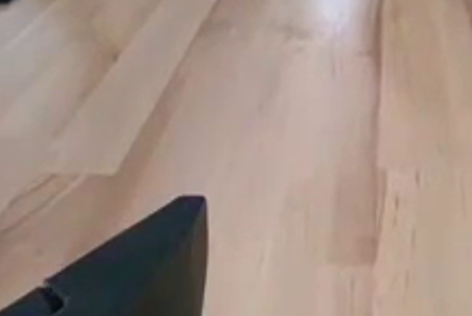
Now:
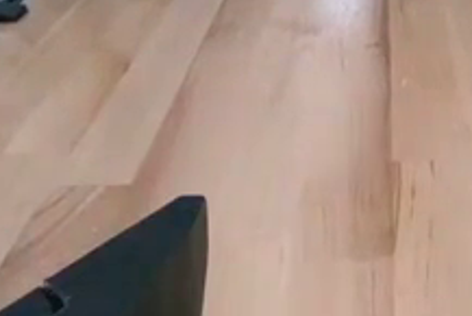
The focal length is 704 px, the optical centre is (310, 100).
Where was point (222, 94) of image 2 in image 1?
[212, 91]
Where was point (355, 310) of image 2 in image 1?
[333, 315]
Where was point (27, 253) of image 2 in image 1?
[5, 237]
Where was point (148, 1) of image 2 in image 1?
out of view
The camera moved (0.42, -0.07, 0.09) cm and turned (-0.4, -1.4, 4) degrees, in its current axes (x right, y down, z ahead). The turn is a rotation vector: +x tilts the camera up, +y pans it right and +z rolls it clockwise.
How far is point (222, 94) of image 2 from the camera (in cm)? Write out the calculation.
Match in image 1: (212, 91)
Lens distortion: small
With the camera's turn undone = (212, 91) rotated by (0.4, 1.4, -4) degrees = (229, 92)
Disparity in x = 229 − 222 = 7 px, too small to triangulate
Depth by eye ≈ 45.3 cm
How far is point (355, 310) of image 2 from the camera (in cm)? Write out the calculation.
Match in image 1: (333, 315)
Lens distortion: small
With the camera's turn undone = (333, 315) rotated by (0.4, 1.4, -4) degrees = (365, 307)
Disparity in x = 365 − 355 = 10 px
Pixels from centre = 365 − 310 = 55 px
Depth = (focal length × move right − pixels from centre × move ahead) ÷ disparity = (704 × 0.42 − 55 × 0.09) ÷ 10 = (295.68 − 4.95) ÷ 10 = 290.73 ÷ 10 = 29.1 cm
